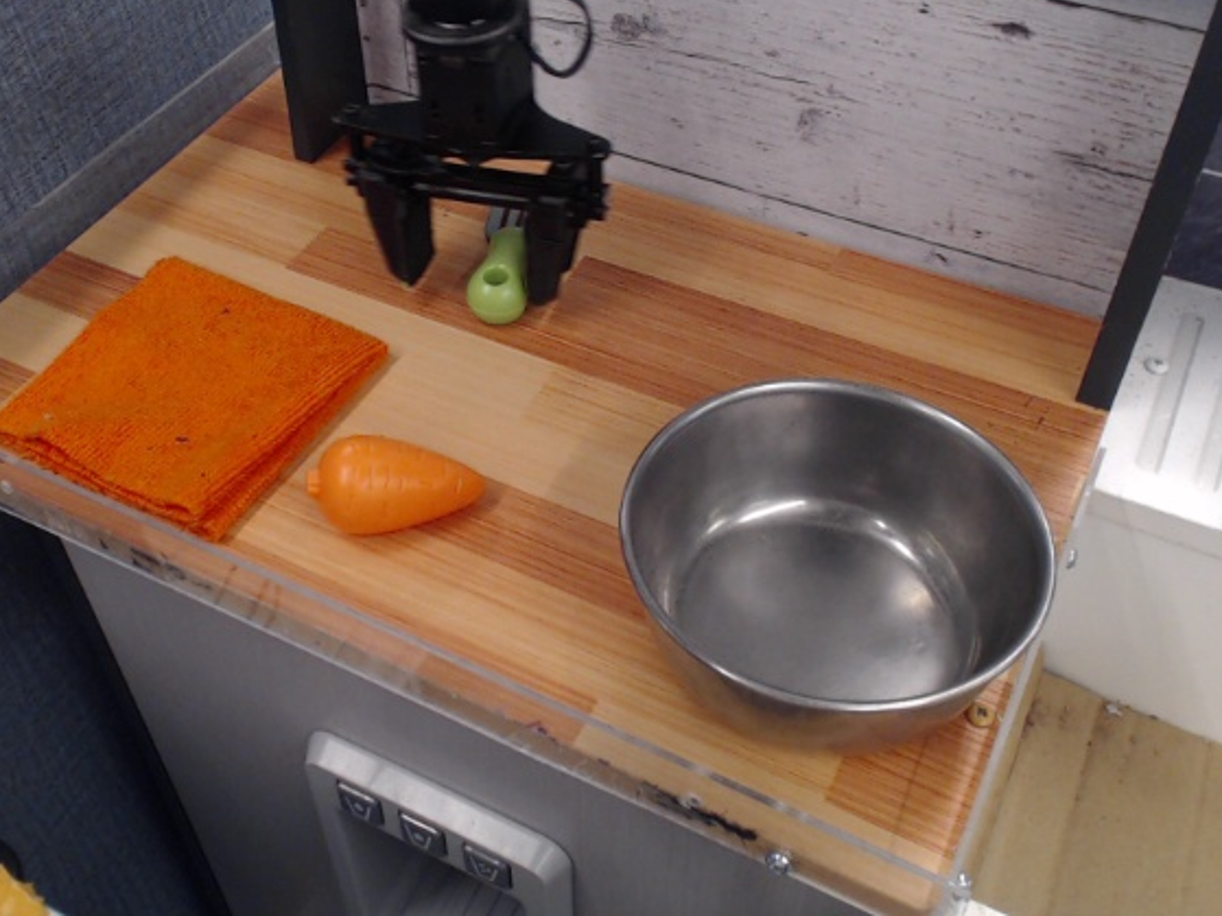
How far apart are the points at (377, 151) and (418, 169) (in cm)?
1.6
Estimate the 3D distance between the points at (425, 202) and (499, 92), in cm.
7.3
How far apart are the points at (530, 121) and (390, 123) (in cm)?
5.1
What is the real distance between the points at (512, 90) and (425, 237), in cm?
7.9
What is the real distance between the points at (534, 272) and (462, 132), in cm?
6.0
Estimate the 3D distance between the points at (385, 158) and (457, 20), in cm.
7.1
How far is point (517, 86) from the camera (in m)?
0.474
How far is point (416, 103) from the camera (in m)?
0.492
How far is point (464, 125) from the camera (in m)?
0.463
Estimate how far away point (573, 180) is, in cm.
47.4
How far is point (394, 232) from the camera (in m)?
0.500
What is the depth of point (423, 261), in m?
0.525
